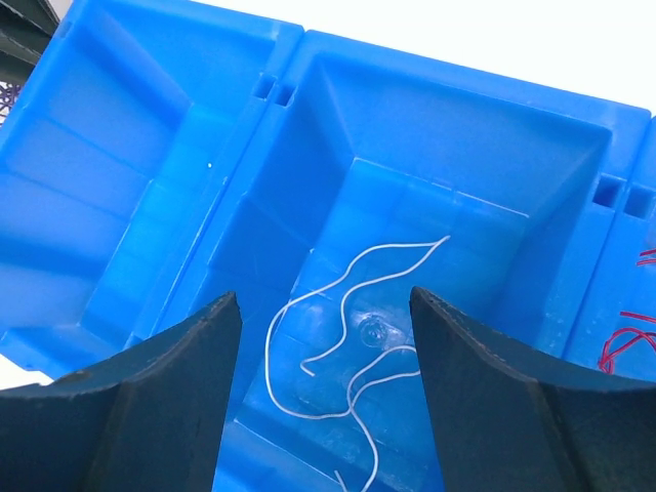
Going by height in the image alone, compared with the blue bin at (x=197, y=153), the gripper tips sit lower.
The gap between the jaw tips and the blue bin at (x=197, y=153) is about 22.6 centimeters.
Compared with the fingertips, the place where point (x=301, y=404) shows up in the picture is lower.
